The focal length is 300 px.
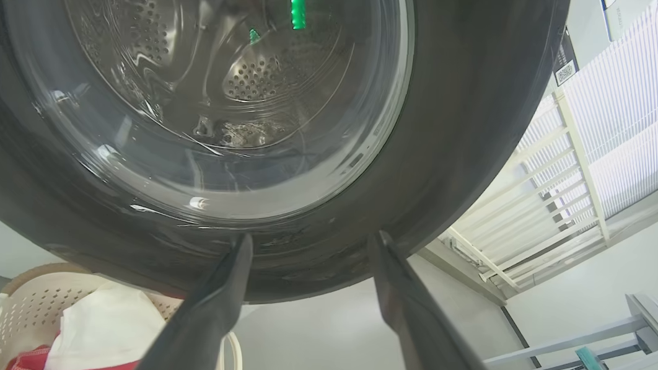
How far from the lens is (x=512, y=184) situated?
1.875 metres

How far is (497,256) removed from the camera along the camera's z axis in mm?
2258

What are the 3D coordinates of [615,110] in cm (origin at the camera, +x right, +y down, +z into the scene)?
(151.2, -39.6, 164.8)

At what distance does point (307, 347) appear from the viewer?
0.839 m

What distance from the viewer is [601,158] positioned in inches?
73.35

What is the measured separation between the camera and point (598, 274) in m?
2.200

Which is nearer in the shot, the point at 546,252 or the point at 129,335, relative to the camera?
the point at 129,335

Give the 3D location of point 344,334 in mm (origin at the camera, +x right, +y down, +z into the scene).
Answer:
(54, 524, 1012)

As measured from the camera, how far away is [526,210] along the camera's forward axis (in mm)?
2025

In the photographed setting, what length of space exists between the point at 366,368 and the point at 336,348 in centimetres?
15.7

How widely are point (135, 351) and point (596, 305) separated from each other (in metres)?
2.868

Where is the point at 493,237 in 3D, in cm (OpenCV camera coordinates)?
(114.5, 36.6, 212.8)

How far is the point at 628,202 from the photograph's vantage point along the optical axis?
87.22 inches

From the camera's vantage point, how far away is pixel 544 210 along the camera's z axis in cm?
204.6

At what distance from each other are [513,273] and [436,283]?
102.3 cm

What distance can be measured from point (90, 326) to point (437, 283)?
175.3 centimetres

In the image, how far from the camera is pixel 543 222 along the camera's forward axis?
6.937 ft

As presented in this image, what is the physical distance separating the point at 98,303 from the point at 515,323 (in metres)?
2.820

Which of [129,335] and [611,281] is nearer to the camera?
[129,335]

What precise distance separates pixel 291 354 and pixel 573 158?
1.931 metres
